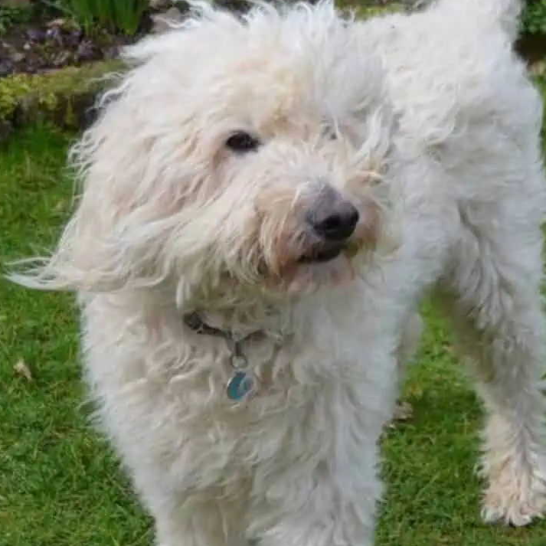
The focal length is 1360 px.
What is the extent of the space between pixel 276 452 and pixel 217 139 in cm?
74

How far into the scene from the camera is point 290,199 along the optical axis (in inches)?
94.3

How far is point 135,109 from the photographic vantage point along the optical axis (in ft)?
8.51

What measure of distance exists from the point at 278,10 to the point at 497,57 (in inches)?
38.6

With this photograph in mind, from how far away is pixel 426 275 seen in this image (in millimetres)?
3309

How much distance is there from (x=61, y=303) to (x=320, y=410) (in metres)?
2.08

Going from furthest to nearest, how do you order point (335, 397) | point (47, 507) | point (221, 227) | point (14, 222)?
point (14, 222) → point (47, 507) → point (335, 397) → point (221, 227)

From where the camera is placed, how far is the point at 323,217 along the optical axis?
2.41 meters

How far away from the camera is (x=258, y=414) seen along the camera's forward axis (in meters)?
2.82

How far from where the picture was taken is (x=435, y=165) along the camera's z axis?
3.29m

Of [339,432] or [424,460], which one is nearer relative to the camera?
[339,432]

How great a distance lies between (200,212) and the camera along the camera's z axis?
8.17 feet

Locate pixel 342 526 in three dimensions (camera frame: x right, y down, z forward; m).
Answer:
(0.15, 0.56, 2.98)

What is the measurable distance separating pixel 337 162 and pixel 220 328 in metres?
0.45

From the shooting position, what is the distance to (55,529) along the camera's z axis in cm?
386

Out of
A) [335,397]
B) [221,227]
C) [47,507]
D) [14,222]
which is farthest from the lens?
[14,222]

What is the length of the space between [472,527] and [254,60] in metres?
1.95

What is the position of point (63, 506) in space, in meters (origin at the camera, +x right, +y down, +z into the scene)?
(-0.61, 0.68, 3.96)

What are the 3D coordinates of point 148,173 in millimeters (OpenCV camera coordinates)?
(-229, -184, 2527)

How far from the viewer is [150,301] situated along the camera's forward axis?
2.72 m

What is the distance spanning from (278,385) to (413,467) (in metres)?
1.46

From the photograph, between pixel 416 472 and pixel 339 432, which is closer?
pixel 339 432

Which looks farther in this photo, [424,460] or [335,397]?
[424,460]
